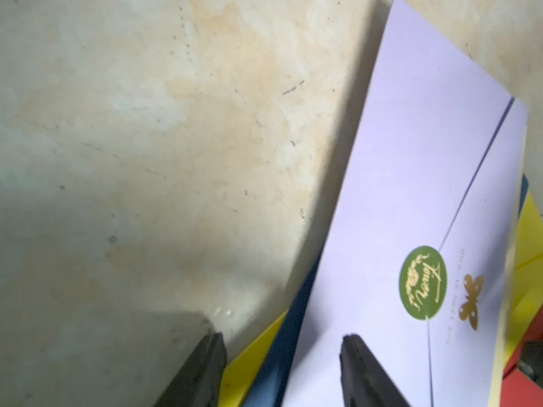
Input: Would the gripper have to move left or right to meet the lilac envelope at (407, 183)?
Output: Right
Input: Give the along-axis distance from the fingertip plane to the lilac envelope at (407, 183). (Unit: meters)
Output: 0.057 meters
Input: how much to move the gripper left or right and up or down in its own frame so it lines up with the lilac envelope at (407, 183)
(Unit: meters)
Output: Right 0.058 meters, up 0.031 meters
